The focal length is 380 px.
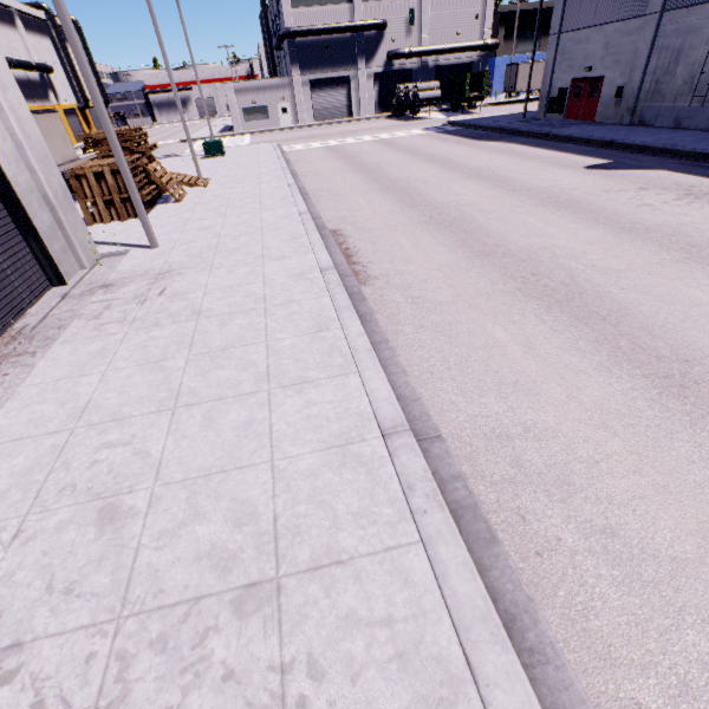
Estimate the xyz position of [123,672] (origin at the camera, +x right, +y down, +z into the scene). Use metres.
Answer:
(-1.64, 2.27, 2.66)

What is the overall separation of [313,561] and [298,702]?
0.90 m

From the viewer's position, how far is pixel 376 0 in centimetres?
4285

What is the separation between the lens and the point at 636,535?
135 inches

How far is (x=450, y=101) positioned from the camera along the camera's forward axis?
50.3 m

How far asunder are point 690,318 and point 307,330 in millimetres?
6172

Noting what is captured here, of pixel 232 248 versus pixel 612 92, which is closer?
pixel 232 248

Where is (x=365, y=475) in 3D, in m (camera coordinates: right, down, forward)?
(0.11, 1.24, 3.86)

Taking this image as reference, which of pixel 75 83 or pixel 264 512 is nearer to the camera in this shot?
pixel 264 512

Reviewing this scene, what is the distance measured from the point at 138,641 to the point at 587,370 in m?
5.80

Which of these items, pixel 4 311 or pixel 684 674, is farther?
pixel 4 311

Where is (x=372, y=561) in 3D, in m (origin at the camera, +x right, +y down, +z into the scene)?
(0.15, 1.73, 3.16)

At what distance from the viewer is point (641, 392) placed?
4871 millimetres

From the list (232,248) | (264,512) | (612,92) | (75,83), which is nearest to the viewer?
(264,512)

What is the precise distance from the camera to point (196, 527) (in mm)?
3538

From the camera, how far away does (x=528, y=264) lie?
8.35 metres

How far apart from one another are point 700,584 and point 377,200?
44.3ft

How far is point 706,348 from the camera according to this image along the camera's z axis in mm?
5496

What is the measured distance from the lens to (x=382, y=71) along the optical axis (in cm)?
4660

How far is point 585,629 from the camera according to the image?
2.89 meters

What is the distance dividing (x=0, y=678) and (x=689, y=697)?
4.78 m

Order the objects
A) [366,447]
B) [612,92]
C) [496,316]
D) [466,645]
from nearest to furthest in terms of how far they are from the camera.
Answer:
[466,645]
[366,447]
[496,316]
[612,92]

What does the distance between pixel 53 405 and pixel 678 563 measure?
23.9 ft
